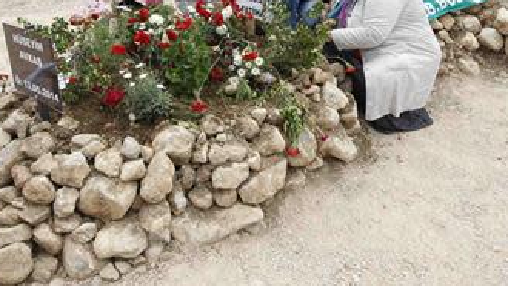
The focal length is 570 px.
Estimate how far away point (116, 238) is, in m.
3.11
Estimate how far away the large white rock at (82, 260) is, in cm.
309.4
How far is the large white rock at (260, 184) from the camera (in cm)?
343.2
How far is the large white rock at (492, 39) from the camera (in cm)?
548.4
